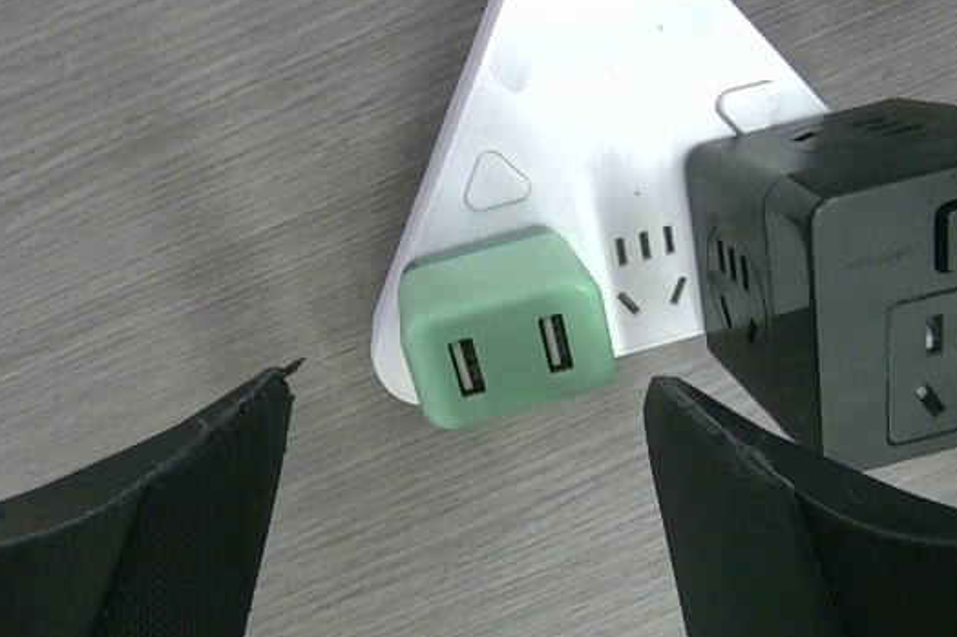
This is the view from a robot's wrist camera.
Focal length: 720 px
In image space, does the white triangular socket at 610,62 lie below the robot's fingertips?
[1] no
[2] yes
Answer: 1
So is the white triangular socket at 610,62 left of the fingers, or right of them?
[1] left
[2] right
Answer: 2
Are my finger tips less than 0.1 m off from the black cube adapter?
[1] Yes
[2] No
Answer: 1
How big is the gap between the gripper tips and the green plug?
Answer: 0.018 m
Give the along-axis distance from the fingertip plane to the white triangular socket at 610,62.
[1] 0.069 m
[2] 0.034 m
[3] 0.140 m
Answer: 1
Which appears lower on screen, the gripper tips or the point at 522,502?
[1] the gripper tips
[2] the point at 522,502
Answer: 2
